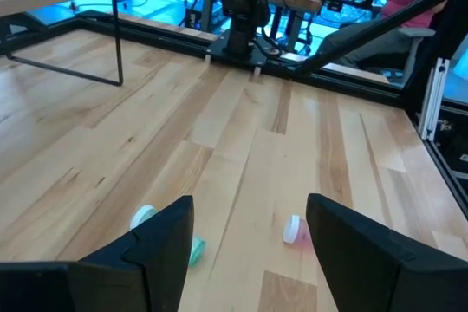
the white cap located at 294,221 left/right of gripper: right
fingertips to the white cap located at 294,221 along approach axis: 129mm
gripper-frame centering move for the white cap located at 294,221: right: 54mm, then down: 89mm
